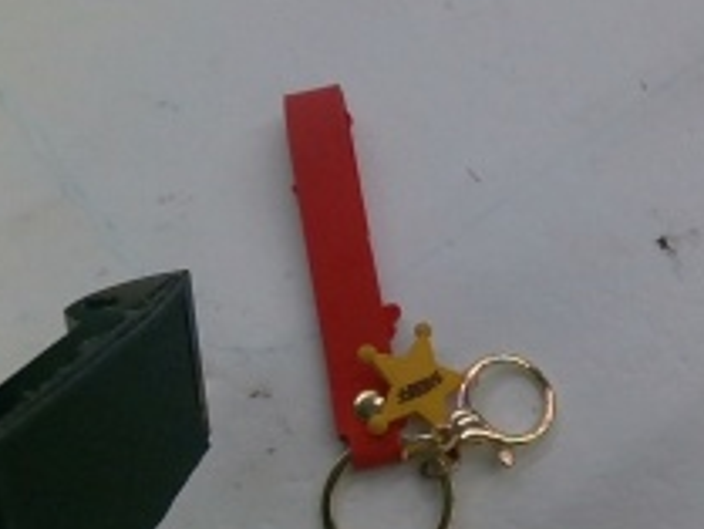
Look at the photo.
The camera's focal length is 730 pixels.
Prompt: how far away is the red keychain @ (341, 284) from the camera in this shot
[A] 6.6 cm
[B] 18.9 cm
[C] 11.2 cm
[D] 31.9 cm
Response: B

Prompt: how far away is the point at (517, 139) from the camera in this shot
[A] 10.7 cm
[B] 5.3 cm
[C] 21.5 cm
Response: C

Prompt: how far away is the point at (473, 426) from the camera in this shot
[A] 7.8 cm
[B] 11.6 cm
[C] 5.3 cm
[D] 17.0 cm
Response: D

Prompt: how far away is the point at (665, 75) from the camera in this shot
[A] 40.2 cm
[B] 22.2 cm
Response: B

